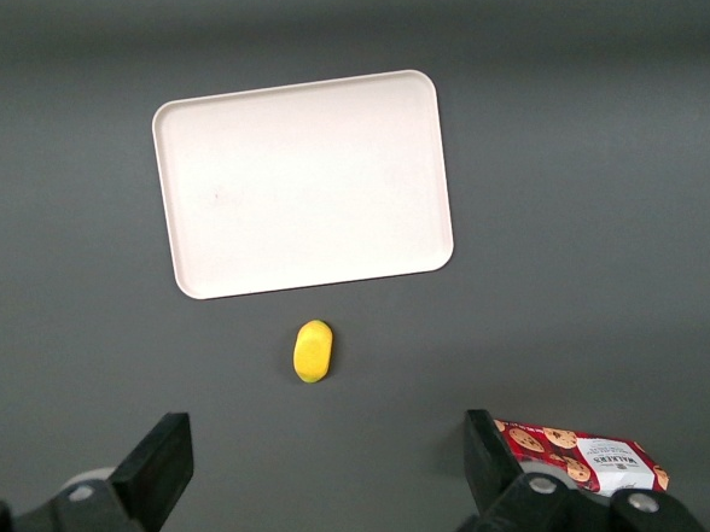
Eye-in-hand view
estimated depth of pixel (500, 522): 9 cm
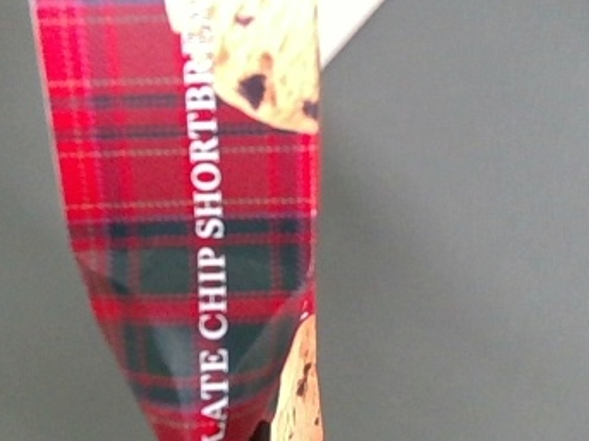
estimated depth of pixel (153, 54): 8 cm
